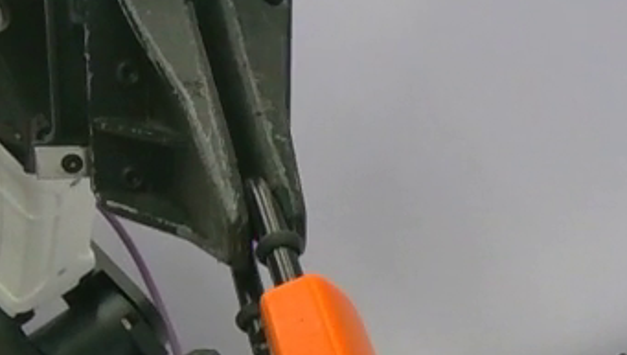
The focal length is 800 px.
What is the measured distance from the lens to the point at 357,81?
0.748 meters

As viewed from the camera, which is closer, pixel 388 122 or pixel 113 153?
pixel 113 153

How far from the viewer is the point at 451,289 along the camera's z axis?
0.833 metres

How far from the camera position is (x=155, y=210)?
0.751 ft

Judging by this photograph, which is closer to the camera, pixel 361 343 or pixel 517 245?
pixel 361 343

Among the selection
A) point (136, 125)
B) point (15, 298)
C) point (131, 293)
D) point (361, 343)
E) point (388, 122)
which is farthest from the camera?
point (388, 122)

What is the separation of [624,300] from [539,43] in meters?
0.318

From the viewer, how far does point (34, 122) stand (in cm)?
35.4

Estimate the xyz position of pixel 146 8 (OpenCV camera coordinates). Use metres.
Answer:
(-0.040, -0.041, 0.212)

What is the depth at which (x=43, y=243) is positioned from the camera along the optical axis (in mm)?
473

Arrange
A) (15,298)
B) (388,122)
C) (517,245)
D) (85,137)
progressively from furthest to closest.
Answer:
(517,245) > (388,122) > (15,298) > (85,137)

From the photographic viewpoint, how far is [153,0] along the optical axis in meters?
0.214

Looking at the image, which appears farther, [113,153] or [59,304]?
[59,304]

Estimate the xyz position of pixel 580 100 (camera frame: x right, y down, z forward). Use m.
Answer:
(0.264, -0.077, 0.775)

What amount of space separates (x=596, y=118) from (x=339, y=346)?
0.700 meters

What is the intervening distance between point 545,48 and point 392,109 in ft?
0.514

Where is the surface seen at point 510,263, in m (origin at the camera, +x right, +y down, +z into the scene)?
(0.210, 0.091, 0.830)

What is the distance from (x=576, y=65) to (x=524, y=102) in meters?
0.060

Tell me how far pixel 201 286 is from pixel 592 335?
441 mm

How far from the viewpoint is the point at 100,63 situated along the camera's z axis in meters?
0.234

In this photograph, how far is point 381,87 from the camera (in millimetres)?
752

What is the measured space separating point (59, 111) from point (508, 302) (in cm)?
67.8

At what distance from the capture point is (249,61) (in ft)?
0.695
